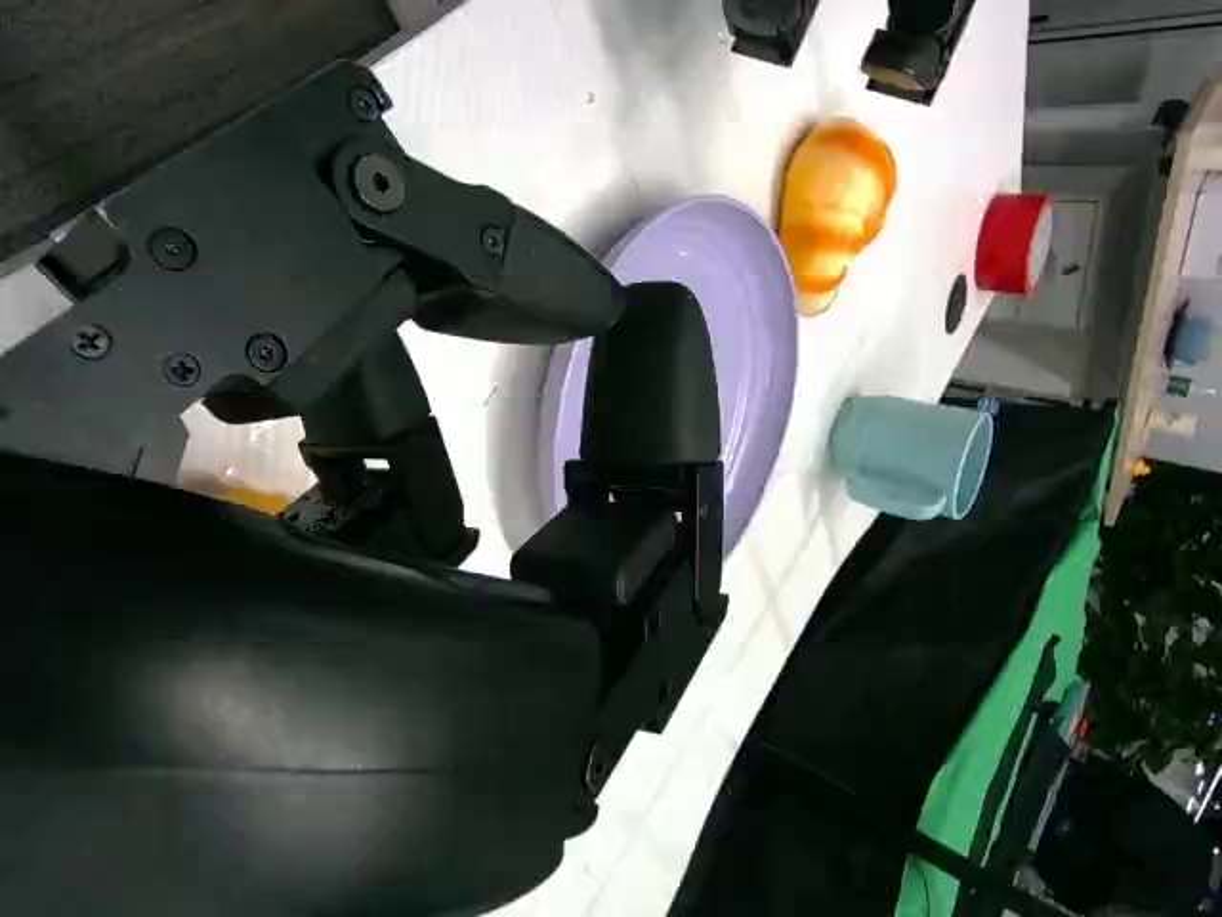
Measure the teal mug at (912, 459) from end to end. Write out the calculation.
Real size ≈ 10.9 cm
Endpoints: (831, 446), (984, 471)
Apparent size = √((984 - 831)² + (471 - 446)²) = 155 px
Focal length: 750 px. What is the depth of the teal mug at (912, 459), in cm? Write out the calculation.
Depth = focal length × real size / apparent size = 750 × 10.9 / 155 = 52.7 cm
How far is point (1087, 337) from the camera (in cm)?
193.6
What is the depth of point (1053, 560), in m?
0.975
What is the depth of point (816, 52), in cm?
40.0
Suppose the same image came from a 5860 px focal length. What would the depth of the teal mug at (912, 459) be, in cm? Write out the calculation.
Depth = focal length × real size / apparent size = 5860 × 10.9 / 155 = 412.1 cm
